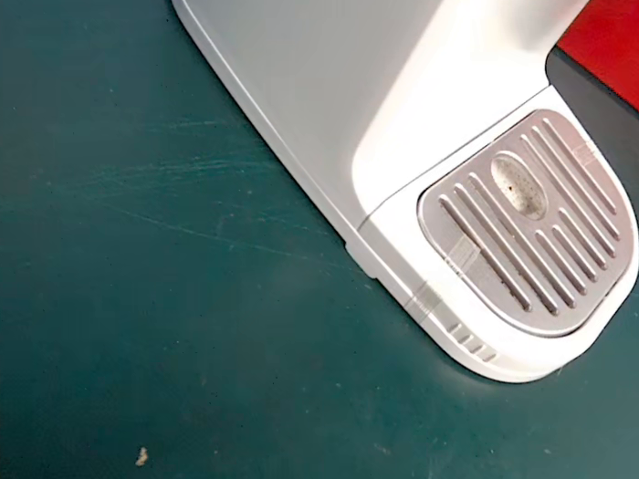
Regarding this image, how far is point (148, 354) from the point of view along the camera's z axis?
0.172 m

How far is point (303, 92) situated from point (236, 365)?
75mm

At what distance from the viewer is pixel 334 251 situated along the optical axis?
20.0cm

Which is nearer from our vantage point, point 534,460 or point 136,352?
point 136,352

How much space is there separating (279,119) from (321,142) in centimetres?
1.7

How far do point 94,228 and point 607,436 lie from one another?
0.178m

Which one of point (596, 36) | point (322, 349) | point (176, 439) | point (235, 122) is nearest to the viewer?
point (176, 439)

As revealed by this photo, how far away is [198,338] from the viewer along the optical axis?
17.7 centimetres

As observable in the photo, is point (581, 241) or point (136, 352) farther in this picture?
point (581, 241)

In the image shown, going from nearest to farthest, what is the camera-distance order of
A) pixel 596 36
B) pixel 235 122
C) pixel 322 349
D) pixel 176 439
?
pixel 176 439, pixel 322 349, pixel 235 122, pixel 596 36

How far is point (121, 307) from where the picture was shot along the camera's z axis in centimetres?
17.5

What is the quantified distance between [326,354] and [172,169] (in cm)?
6.8

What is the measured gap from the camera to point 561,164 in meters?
0.222

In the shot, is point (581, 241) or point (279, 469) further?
point (581, 241)

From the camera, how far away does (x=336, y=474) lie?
0.173 meters

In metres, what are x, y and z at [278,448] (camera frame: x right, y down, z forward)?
(-0.009, 0.053, 0.172)

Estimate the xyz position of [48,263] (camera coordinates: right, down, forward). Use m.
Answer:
(-0.065, 0.006, 0.174)

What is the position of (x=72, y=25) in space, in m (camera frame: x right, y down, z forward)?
(-0.068, -0.058, 0.203)

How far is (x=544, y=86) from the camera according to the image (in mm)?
237

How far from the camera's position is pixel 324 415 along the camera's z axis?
0.586 ft

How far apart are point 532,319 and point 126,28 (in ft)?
0.501

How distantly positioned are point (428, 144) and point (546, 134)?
0.198 ft

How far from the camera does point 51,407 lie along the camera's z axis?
16.1 cm
